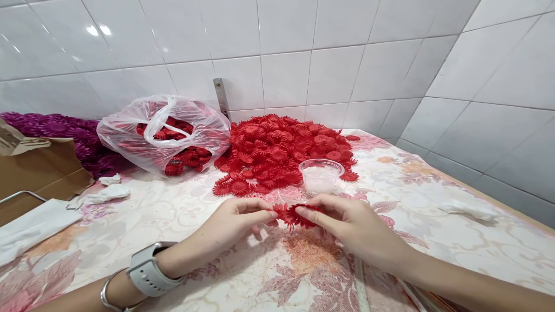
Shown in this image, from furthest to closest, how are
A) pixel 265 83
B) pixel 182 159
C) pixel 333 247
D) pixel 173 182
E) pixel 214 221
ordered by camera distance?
pixel 265 83 > pixel 182 159 > pixel 173 182 > pixel 333 247 > pixel 214 221

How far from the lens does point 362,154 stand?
0.45 meters

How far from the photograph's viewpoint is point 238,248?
0.665 ft

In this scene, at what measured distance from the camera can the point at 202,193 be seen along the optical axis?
11.74 inches

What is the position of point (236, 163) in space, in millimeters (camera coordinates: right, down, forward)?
(-98, 23, 367)

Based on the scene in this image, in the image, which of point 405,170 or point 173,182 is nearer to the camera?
point 173,182

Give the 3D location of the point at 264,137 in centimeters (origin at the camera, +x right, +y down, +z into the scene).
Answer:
(-3.4, -5.9, 38.5)

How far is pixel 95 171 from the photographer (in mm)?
334

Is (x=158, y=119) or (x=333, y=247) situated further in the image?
(x=158, y=119)

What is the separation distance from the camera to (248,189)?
0.30 m

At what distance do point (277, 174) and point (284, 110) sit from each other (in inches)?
15.11

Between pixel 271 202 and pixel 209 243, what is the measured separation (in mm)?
147

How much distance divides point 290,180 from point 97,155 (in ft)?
1.68

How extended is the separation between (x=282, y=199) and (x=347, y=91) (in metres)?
0.53

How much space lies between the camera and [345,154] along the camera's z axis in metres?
0.40

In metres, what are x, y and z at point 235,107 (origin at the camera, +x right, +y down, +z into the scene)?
(-0.153, -0.234, 0.561)

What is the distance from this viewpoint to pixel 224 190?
0.996 ft

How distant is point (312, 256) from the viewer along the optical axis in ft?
0.65

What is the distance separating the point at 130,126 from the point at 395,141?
0.91 metres

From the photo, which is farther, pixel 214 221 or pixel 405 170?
pixel 405 170

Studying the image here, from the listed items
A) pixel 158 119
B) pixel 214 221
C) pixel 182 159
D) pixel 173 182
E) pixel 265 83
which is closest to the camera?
pixel 214 221

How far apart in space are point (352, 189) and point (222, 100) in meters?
0.53

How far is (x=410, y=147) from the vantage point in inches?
26.54
